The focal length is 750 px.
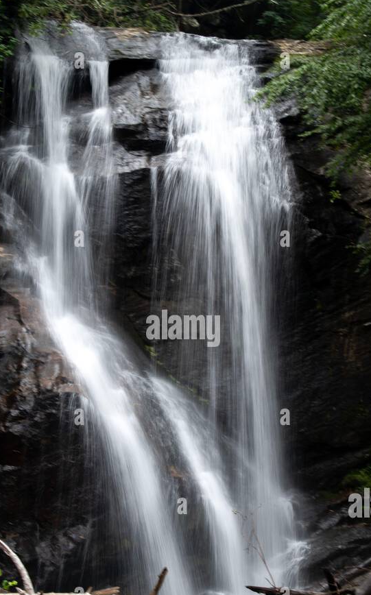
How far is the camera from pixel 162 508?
388 inches

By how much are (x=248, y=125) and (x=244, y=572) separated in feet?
25.6

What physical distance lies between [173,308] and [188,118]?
3.80 meters

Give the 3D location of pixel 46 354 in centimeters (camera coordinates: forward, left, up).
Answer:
(1011, 187, -77)

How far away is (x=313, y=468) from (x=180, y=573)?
331 cm

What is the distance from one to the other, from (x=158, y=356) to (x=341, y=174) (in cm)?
444

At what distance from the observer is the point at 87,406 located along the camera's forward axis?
975 centimetres

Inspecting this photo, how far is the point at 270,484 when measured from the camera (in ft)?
37.7

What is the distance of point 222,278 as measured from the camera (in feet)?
40.9

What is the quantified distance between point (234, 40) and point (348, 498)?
978 centimetres

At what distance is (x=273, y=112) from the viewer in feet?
45.4

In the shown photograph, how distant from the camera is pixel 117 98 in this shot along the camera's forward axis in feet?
46.5

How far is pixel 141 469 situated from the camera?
988 cm

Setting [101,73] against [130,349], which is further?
[101,73]

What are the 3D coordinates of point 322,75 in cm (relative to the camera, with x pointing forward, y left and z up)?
(1119, -198, 320)

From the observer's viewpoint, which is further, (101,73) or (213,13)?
(213,13)

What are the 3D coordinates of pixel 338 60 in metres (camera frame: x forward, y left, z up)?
(11.18, -2.21, 3.40)

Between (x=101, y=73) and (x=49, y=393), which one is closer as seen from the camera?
(x=49, y=393)

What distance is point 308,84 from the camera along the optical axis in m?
11.9

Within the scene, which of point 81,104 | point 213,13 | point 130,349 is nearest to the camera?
point 130,349

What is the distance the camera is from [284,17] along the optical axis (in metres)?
20.0

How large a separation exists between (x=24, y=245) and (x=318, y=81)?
510 cm

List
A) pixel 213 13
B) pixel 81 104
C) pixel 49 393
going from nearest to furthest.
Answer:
pixel 49 393 < pixel 81 104 < pixel 213 13
